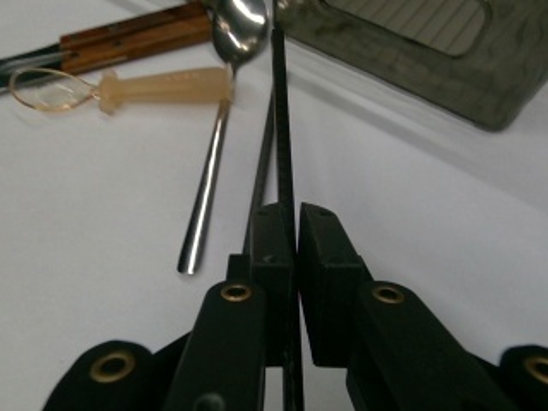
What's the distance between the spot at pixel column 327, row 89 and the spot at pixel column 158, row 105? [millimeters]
99 millimeters
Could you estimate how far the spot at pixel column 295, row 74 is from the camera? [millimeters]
224 millimeters
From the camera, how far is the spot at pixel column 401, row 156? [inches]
7.6 inches
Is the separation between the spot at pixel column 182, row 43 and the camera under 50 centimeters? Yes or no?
Yes
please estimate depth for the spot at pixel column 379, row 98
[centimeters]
21.3 centimeters
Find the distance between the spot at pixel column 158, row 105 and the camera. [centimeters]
21.4 centimeters
